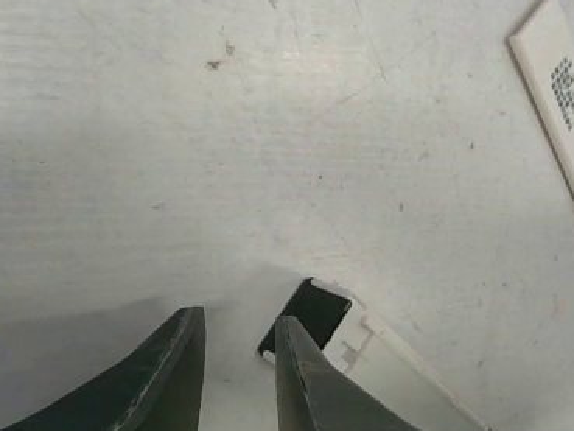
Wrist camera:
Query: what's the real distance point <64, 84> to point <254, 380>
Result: Around 101 mm.
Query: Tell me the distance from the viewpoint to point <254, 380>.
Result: Around 185 mm.
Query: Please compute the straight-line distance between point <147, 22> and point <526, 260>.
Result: Around 183 mm.
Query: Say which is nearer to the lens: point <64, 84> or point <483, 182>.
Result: Point <64, 84>.
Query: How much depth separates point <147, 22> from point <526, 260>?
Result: Around 105 mm.
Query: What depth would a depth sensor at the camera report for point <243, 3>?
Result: Around 167 mm.
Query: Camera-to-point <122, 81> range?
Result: Around 151 mm.
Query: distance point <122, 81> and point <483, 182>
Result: Around 143 mm.
